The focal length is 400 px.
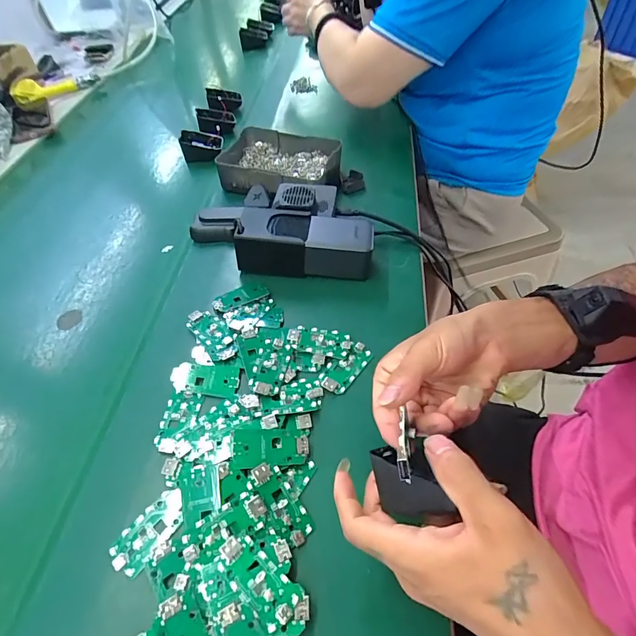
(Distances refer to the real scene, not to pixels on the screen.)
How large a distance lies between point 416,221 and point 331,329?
0.232 metres

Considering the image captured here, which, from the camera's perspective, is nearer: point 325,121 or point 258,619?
point 258,619

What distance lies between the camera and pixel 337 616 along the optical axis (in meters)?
0.273

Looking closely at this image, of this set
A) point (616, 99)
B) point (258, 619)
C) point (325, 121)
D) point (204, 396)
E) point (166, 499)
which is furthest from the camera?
point (616, 99)

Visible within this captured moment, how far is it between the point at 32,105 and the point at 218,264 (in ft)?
2.471

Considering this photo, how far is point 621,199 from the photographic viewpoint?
1.759 metres

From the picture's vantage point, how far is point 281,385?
14.67 inches

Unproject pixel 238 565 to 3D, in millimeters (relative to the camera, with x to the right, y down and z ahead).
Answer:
(-57, 176, 279)

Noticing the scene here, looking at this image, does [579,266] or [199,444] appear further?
[579,266]

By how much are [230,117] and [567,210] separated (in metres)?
1.580

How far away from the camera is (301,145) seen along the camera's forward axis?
2.020 ft

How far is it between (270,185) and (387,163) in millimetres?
212

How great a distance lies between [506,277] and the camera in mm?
893

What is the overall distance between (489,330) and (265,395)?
0.199m

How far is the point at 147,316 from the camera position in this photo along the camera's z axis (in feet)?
1.487

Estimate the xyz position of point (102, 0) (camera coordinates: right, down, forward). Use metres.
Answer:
(-0.584, -0.859, 1.060)

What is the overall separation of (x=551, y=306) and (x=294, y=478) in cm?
26.2

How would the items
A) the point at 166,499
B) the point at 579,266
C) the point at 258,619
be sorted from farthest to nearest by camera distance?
the point at 579,266 → the point at 166,499 → the point at 258,619

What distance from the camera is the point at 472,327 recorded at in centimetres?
30.8

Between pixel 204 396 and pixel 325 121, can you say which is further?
pixel 325 121

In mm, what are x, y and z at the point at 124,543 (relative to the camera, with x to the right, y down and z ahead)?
(-149, 173, 297)

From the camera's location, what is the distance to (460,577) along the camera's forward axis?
201 mm

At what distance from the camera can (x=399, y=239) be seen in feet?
1.715
